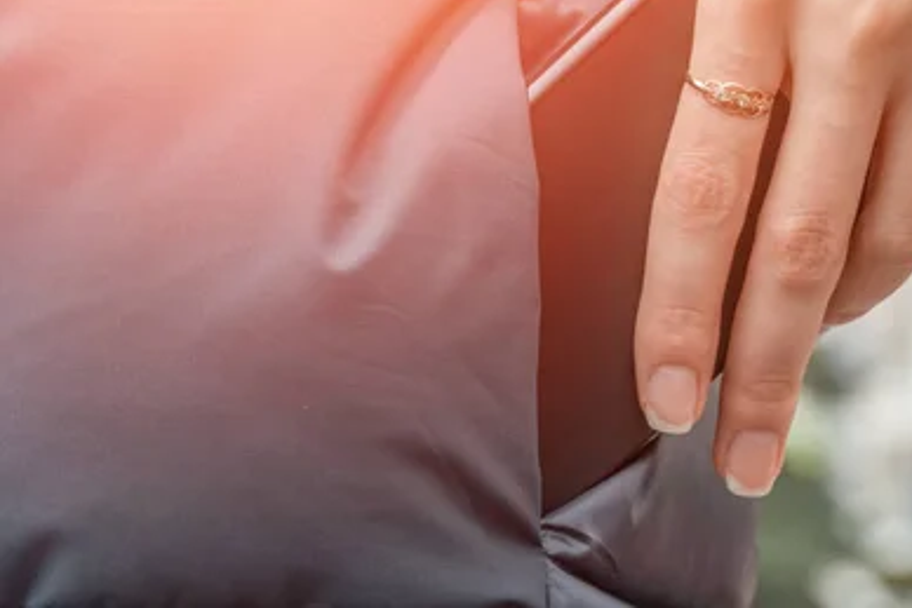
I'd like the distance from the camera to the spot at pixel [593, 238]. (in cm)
55.0
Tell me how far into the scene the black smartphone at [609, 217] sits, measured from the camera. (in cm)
55.1
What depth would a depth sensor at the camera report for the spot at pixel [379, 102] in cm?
54.2
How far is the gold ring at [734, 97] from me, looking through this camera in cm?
54.2
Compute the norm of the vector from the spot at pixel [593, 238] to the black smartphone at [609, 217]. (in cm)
0.5
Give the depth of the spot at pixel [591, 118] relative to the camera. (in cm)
54.8
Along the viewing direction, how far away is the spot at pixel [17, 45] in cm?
52.9
